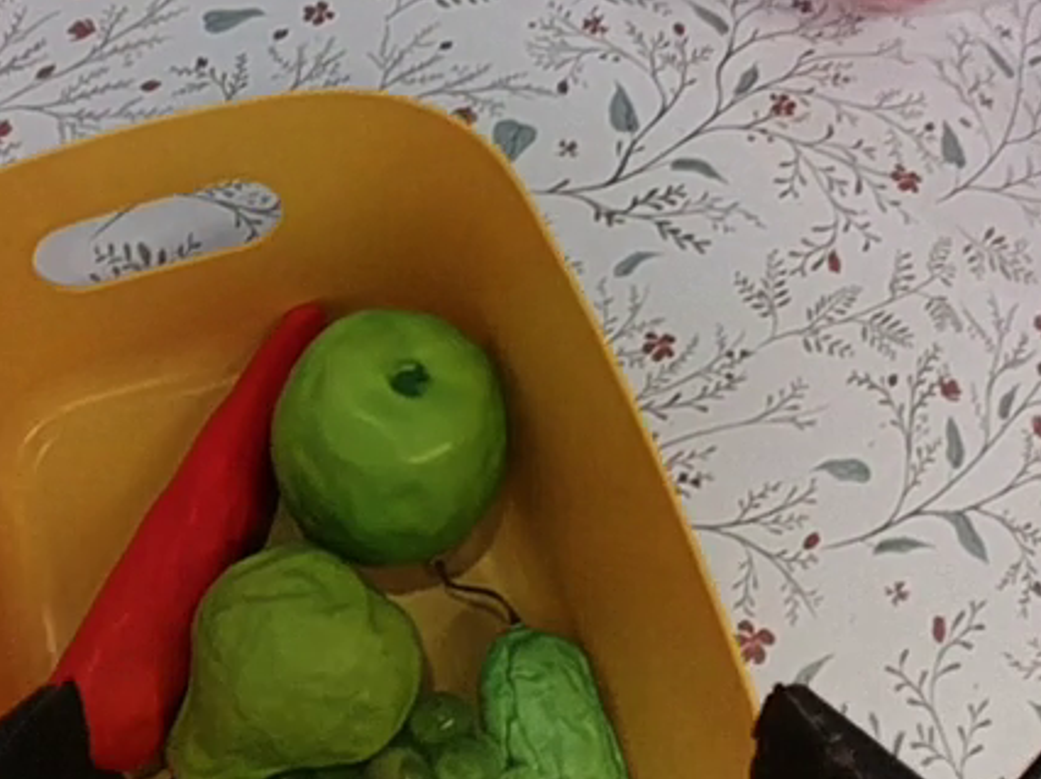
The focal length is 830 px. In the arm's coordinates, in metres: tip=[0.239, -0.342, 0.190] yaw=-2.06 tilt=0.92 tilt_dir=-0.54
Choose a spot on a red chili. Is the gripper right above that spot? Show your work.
Red chili: pixel (189, 538)
Where the gripper would land: (396, 724)
Gap right in the picture ≈ -0.064 m
Gap up in the picture ≈ 0.055 m
Picture right, in the arm's axes = (cos(yaw), sin(yaw)) = (cos(-2.06), sin(-2.06)) = (-0.470, -0.883)
Picture up, in the arm's axes = (-sin(yaw), cos(yaw)) = (0.883, -0.470)
Move = gap right × picture right + gap up × picture up = -0.064 × (-0.470, -0.883) + 0.055 × (0.883, -0.470) = (0.079, 0.031) m
Goal = tip + move = (0.239, -0.342) + (0.079, 0.031) = (0.318, -0.311) m
Length of the move = √(0.079² + 0.031²) = 0.085 m
Lined up (within 0.02 m)? 0.085 ≥ 0.02, so no
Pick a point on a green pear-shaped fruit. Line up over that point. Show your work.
Green pear-shaped fruit: pixel (294, 667)
Where the gripper would land: (396, 724)
Gap right in the picture ≈ -0.027 m
Gap up in the picture ≈ 0.014 m
Picture right, in the arm's axes = (cos(yaw), sin(yaw)) = (cos(-2.06), sin(-2.06)) = (-0.470, -0.883)
Picture up, in the arm's axes = (-sin(yaw), cos(yaw)) = (0.883, -0.470)
Move = gap right × picture right + gap up × picture up = -0.027 × (-0.470, -0.883) + 0.014 × (0.883, -0.470) = (0.025, 0.017) m
Goal = tip + move = (0.239, -0.342) + (0.025, 0.017) = (0.264, -0.325) m
Length of the move = √(0.025² + 0.017²) = 0.030 m
Lined up to begin with (within 0.02 m)? 0.030 ≥ 0.02, so no
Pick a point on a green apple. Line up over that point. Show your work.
Green apple: pixel (389, 433)
Where the gripper would land: (396, 724)
Gap right in the picture ≈ -0.002 m
Gap up in the picture ≈ 0.079 m
Picture right, in the arm's axes = (cos(yaw), sin(yaw)) = (cos(-2.06), sin(-2.06)) = (-0.470, -0.883)
Picture up, in the arm's axes = (-sin(yaw), cos(yaw)) = (0.883, -0.470)
Move = gap right × picture right + gap up × picture up = -0.002 × (-0.470, -0.883) + 0.079 × (0.883, -0.470) = (0.071, -0.035) m
Goal = tip + move = (0.239, -0.342) + (0.071, -0.035) = (0.310, -0.377) m
Length of the move = √(0.071² + (-0.035)²) = 0.079 m
Lined up to begin with (within 0.02 m)? 0.079 ≥ 0.02, so no
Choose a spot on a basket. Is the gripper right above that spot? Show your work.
Basket: pixel (257, 123)
Where the gripper would land: (396, 724)
Gap right in the picture ≈ -0.043 m
Gap up in the picture ≈ 0.159 m
Picture right, in the arm's axes = (cos(yaw), sin(yaw)) = (cos(-2.06), sin(-2.06)) = (-0.470, -0.883)
Picture up, in the arm's axes = (-sin(yaw), cos(yaw)) = (0.883, -0.470)
Move = gap right × picture right + gap up × picture up = -0.043 × (-0.470, -0.883) + 0.159 × (0.883, -0.470) = (0.161, -0.037) m
Goal = tip + move = (0.239, -0.342) + (0.161, -0.037) = (0.400, -0.379) m
Length of the move = √(0.161² + (-0.037)²) = 0.165 m
Lined up (within 0.02 m)? 0.165 ≥ 0.02, so no
